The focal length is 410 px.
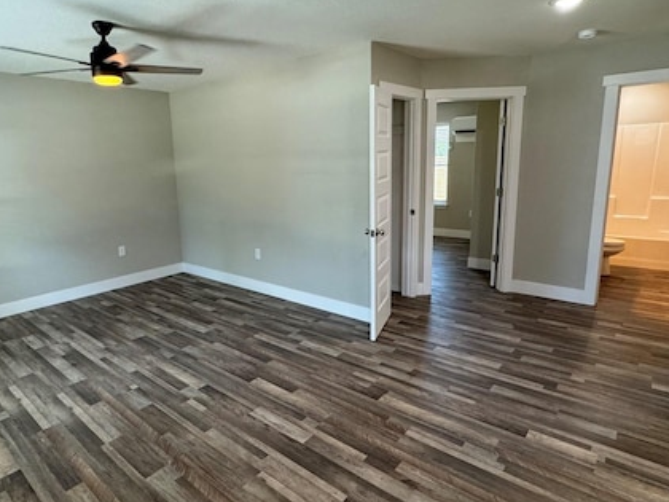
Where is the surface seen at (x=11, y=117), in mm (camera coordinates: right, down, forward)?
(-3322, -1377, 3835)

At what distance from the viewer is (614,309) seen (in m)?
4.38

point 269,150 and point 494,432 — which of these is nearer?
point 494,432

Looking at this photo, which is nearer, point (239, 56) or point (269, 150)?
point (239, 56)

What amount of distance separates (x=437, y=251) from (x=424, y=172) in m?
2.54

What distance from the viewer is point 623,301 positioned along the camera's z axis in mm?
4619

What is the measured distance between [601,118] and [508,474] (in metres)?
3.41

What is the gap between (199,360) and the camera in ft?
10.7

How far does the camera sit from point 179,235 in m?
5.66

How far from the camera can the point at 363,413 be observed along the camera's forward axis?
2.66 metres

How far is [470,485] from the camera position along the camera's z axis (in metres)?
2.13

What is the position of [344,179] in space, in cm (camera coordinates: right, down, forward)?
(7, -68, 387)

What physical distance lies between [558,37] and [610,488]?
324 cm

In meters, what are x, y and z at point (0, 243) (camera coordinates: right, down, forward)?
(-3.48, -0.09, 3.92)

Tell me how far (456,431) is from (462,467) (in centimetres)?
30

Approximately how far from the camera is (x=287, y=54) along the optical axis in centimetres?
367

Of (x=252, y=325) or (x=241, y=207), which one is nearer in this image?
(x=252, y=325)

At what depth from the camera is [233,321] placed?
13.2 feet

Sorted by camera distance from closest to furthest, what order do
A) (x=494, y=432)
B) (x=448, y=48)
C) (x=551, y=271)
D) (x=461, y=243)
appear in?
(x=494, y=432) < (x=448, y=48) < (x=551, y=271) < (x=461, y=243)

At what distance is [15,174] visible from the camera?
3929 millimetres

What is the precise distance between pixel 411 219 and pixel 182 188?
3133 mm

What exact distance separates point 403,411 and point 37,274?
410 cm

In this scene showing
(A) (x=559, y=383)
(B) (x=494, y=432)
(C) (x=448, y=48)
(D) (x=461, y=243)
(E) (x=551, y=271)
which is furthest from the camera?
(D) (x=461, y=243)
